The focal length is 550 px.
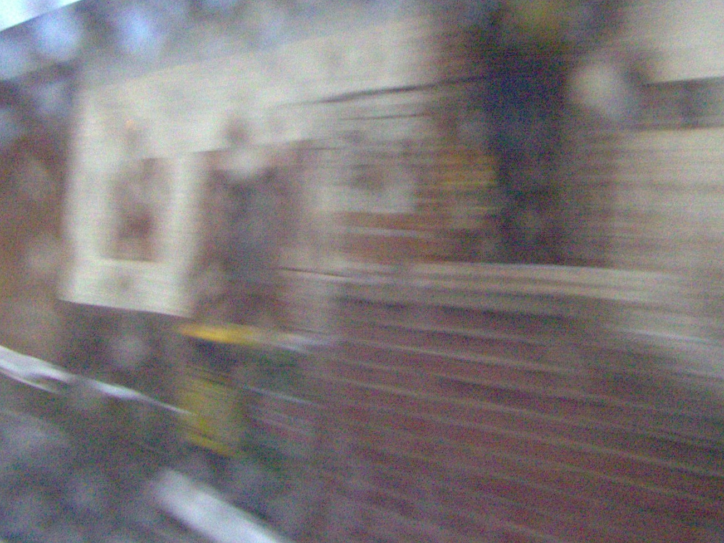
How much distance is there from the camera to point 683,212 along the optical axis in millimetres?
3027

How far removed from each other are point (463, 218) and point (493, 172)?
1.50 ft

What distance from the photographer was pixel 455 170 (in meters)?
3.80

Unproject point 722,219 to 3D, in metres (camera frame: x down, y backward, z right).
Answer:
(-0.26, -2.94, 1.85)

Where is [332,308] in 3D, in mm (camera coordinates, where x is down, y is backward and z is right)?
(174, -2662, -143)

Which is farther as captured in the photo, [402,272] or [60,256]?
[60,256]

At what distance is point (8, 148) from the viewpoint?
6.51m

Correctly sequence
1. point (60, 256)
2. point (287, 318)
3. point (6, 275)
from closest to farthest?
point (287, 318)
point (60, 256)
point (6, 275)

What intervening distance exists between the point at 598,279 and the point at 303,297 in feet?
6.70

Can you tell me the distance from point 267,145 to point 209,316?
152cm

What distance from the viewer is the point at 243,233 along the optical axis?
4.90 m

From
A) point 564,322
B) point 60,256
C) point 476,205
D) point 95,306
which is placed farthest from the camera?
point 60,256

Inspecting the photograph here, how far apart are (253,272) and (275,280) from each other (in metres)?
0.61

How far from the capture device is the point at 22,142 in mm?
6361

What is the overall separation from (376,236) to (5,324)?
588cm

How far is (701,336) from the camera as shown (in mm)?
2950

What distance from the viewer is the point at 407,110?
2478 mm

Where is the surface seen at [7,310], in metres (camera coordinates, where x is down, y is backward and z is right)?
(0.45, -6.41, -4.29)

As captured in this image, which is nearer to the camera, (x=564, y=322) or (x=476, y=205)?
(x=564, y=322)

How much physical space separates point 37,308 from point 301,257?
12.5ft

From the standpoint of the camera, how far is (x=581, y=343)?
80.7 inches

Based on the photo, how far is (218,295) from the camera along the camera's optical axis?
4.88 metres

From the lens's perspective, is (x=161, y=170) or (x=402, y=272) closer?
(x=402, y=272)
